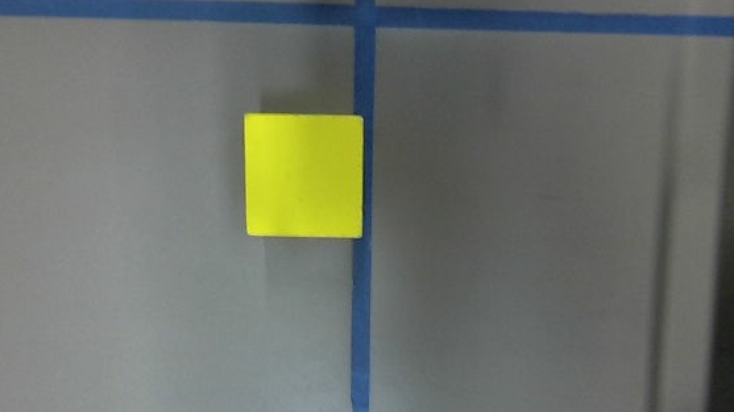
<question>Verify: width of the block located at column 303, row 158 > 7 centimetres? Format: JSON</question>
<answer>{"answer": false}</answer>
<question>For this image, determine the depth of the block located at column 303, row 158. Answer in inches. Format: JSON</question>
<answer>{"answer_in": 10.1}</answer>
